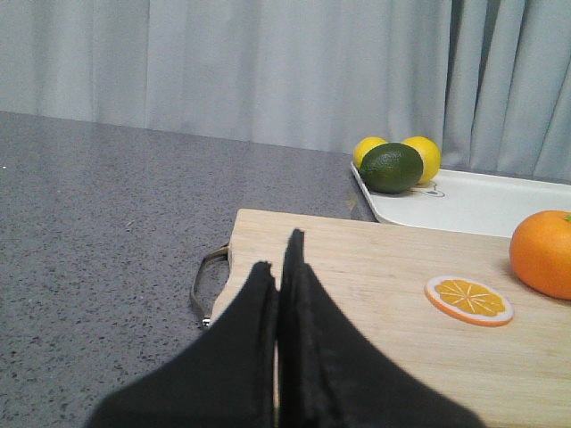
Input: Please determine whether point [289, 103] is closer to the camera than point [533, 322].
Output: nope
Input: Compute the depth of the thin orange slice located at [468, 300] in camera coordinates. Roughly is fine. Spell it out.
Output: three hundred four millimetres
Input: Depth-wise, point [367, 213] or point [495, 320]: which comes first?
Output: point [495, 320]
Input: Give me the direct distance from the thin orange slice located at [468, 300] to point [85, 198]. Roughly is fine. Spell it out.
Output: three hundred sixty millimetres
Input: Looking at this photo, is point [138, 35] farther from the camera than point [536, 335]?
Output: yep
